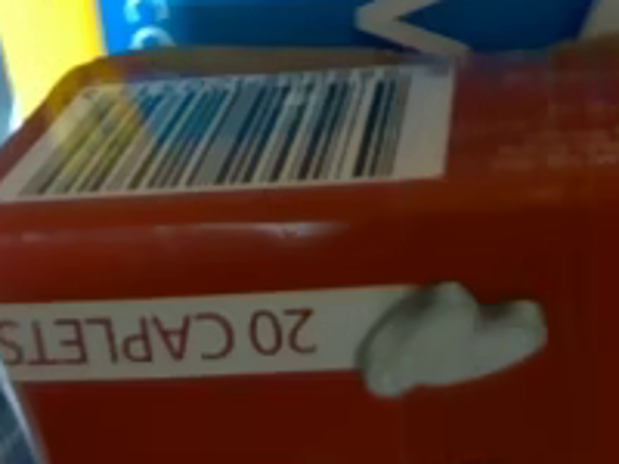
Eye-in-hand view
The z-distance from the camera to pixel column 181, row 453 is 7.0 centimeters.
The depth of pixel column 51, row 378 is 6.8 centimeters.
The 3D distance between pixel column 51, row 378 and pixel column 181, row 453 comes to 0.9 centimeters.
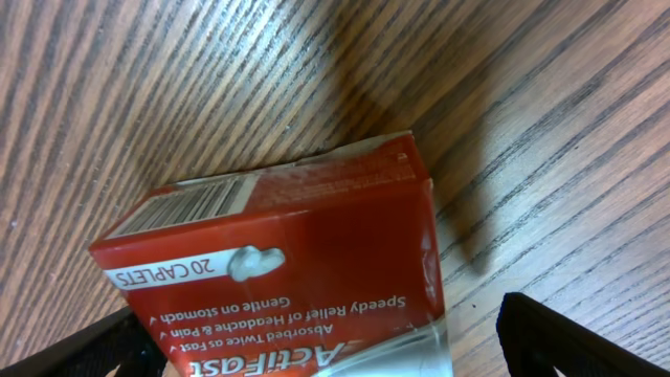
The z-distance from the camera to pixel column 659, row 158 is 8.9 centimeters.
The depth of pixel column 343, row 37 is 7.7 centimeters.
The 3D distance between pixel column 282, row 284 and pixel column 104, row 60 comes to 6.8 centimeters.
